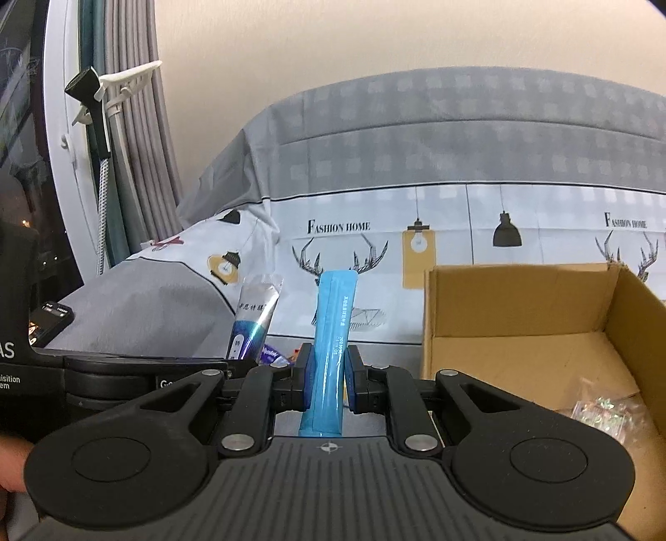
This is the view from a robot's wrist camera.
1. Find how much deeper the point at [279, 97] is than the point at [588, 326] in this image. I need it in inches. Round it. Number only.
17
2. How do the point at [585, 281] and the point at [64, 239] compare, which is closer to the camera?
point at [585, 281]
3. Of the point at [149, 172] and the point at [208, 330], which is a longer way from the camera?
point at [149, 172]
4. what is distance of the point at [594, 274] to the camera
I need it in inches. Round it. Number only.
11
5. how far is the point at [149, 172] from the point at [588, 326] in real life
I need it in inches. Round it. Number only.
45
